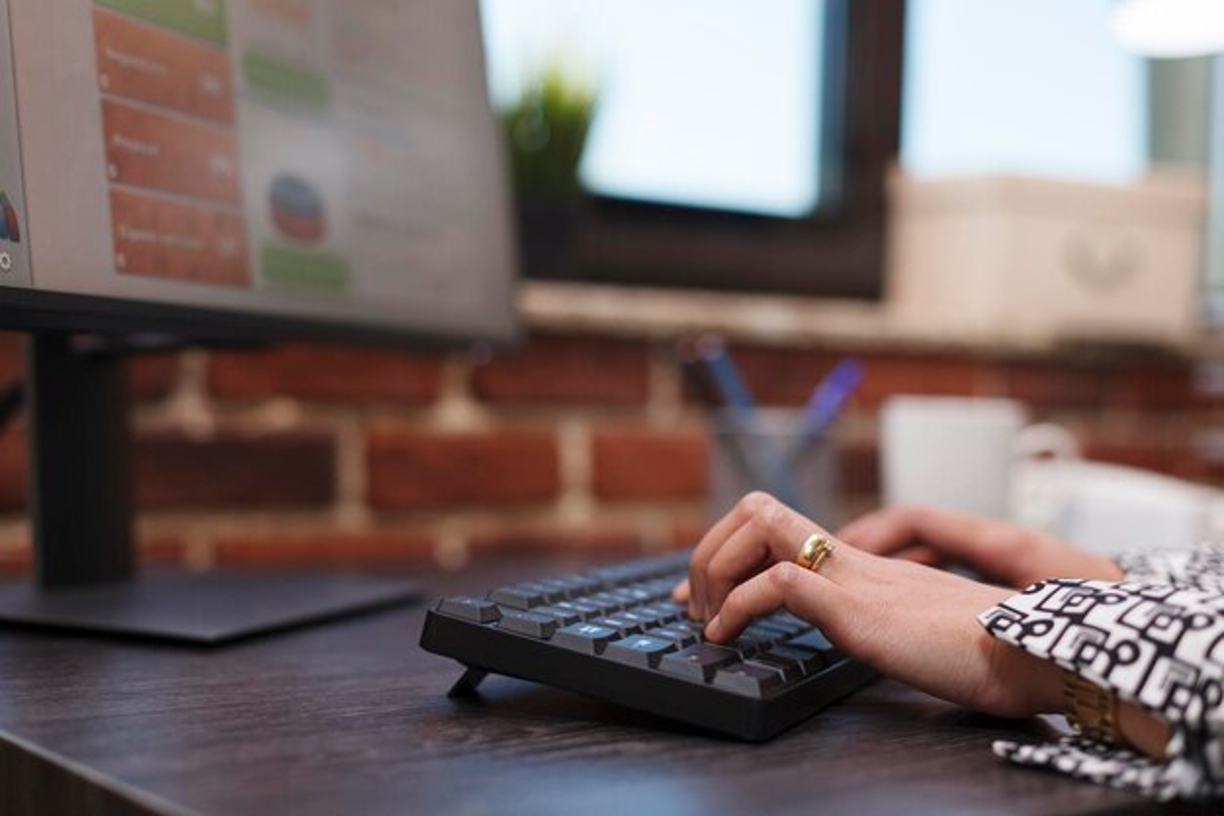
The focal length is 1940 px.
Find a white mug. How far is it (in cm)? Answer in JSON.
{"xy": [949, 453], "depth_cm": 129.4}
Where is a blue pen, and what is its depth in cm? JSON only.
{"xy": [747, 421], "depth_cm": 130.8}
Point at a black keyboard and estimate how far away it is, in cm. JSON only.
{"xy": [644, 648], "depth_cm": 82.1}
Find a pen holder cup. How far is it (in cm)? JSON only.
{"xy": [773, 462], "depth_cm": 128.7}
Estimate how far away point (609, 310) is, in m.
1.44
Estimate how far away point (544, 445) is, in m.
1.43
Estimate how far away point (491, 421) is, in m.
1.41
